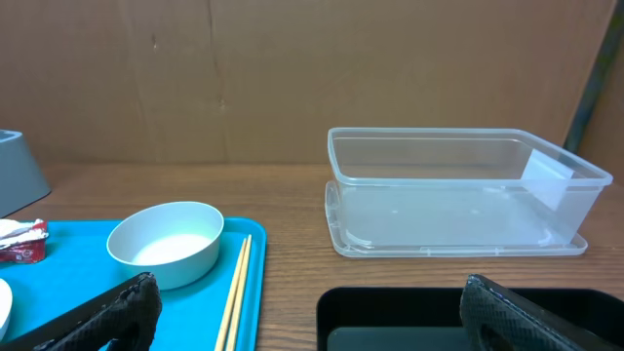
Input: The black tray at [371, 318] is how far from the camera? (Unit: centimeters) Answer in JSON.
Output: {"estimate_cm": 28.7}
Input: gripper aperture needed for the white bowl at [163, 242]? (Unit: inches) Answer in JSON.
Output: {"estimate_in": 4.5}
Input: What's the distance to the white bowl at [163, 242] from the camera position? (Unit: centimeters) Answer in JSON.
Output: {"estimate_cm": 39.5}
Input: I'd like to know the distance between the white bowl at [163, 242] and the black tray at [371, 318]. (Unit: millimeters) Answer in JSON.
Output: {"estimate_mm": 267}
